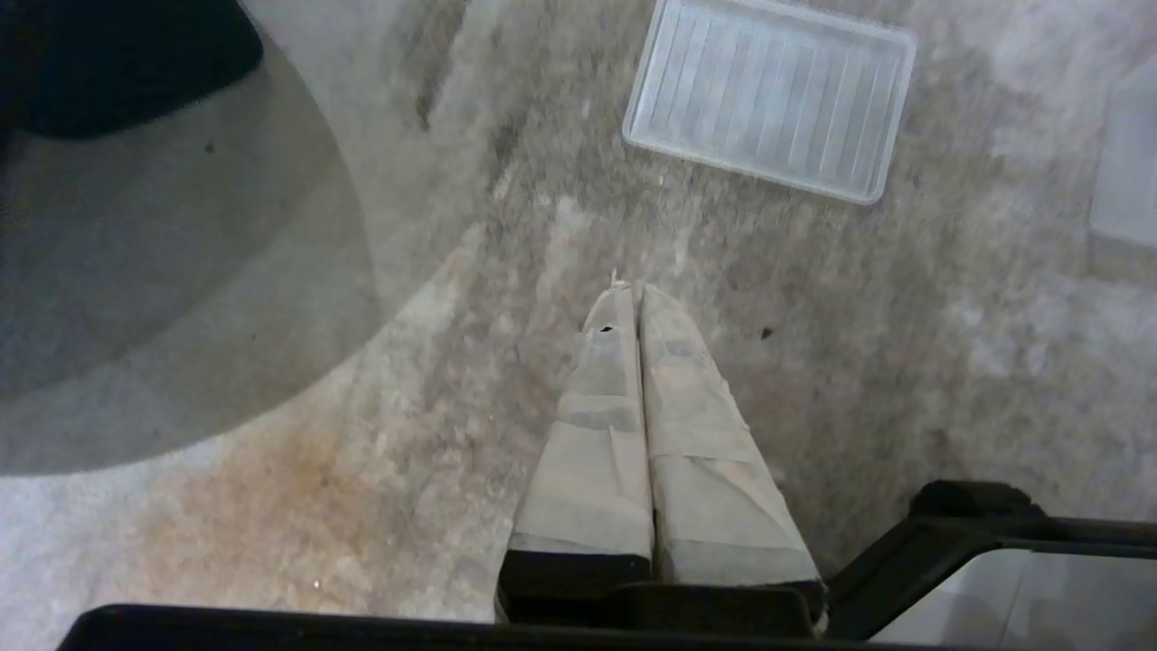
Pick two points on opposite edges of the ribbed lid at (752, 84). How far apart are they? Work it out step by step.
Real size ≈ 27.4 cm
Edges: (641, 56), (899, 121)
Apparent size = sqrt((899 - 641)^2 + (121 - 56)^2) = 266 px
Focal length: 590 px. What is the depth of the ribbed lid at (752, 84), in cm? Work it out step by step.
Depth = focal length * real size / apparent size = 590 * 27.4 / 266 = 60.8 cm
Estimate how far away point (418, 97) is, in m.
0.62
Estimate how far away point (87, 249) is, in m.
0.62
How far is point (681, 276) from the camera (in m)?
0.60
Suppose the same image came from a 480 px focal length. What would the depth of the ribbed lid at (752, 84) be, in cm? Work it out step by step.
Depth = focal length * real size / apparent size = 480 * 27.4 / 266 = 49.4 cm
